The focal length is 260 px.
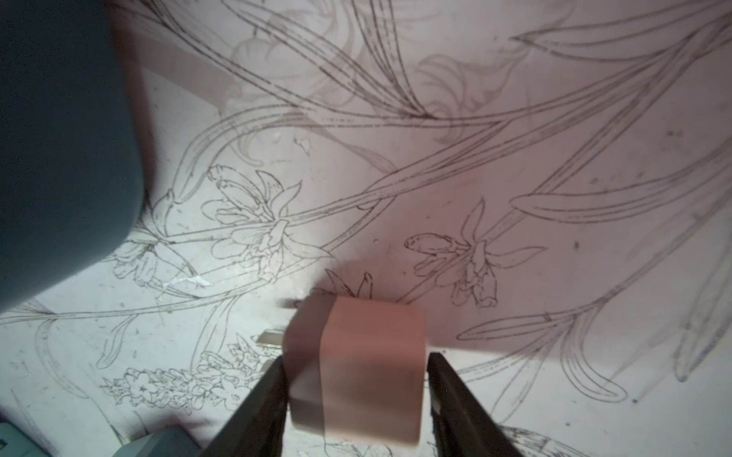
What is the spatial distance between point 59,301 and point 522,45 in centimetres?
21.4

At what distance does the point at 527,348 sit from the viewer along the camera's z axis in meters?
0.102

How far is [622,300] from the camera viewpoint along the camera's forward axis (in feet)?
0.303

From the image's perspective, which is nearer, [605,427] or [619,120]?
[619,120]

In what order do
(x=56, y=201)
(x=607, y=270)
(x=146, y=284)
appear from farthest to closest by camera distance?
(x=146, y=284), (x=607, y=270), (x=56, y=201)

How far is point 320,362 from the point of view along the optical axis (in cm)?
8.1

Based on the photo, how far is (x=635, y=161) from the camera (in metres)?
0.079

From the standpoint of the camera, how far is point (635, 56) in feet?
0.235

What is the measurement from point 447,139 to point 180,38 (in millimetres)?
92

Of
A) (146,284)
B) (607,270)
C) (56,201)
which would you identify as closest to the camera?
(56,201)

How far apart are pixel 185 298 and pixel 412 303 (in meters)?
0.099

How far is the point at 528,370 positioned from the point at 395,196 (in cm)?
8.7

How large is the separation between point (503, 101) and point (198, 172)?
107 mm

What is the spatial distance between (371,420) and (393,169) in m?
0.077

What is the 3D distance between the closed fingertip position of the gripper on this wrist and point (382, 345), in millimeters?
24

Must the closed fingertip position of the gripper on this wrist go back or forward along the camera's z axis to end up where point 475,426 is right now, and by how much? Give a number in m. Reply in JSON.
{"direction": "back", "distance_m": 0.032}

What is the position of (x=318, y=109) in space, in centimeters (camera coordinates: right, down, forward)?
(-1.4, -3.6, 8.5)

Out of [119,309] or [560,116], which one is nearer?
[560,116]

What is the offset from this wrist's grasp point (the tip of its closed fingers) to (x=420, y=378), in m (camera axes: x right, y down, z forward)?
(0.018, -0.007, -0.018)

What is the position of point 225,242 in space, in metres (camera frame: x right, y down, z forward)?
(-0.054, 0.007, 0.103)

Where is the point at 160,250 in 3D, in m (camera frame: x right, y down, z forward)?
(-0.084, 0.010, 0.108)

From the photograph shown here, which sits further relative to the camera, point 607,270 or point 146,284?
point 146,284

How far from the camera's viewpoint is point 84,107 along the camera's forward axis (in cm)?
7.2

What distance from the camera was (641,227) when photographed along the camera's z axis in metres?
0.084

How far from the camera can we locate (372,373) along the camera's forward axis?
0.079 m

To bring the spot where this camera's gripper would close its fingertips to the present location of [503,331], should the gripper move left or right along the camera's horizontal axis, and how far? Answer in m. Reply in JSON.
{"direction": "right", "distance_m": 0.056}

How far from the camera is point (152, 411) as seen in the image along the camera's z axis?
139 mm
